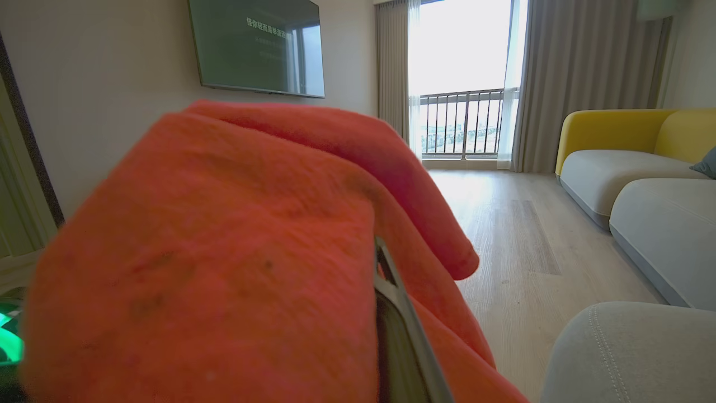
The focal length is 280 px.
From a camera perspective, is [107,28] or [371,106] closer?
[107,28]

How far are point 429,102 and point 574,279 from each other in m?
2.85

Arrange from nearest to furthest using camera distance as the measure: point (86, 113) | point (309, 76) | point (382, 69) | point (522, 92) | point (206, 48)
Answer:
1. point (86, 113)
2. point (206, 48)
3. point (309, 76)
4. point (522, 92)
5. point (382, 69)

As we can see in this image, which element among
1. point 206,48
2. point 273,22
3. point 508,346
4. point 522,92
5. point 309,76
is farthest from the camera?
point 522,92

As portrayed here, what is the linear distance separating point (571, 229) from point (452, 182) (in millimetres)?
1281

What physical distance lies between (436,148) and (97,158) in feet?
10.69

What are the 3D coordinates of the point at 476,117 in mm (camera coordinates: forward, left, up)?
(3295, -1423, 991)

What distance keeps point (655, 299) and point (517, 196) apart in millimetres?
1346

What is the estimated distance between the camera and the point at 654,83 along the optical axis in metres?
2.43

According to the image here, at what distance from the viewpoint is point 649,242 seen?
0.96 m

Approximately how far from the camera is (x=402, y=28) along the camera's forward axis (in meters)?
3.13

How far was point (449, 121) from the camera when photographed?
341.7cm

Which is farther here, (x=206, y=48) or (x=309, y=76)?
(x=309, y=76)

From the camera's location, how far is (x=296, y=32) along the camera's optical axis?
200.7cm

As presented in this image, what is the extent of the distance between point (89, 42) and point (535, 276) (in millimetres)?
2014

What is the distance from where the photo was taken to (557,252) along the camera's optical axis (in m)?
1.26

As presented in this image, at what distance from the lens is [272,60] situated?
1821 mm

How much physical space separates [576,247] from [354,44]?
2.67 m

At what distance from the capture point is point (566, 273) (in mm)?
1093

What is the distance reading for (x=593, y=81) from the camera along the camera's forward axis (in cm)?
263.5

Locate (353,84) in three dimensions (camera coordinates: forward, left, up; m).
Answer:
(2.933, 0.035, 1.235)

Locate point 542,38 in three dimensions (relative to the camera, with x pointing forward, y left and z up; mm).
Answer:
(2697, -1846, 1616)
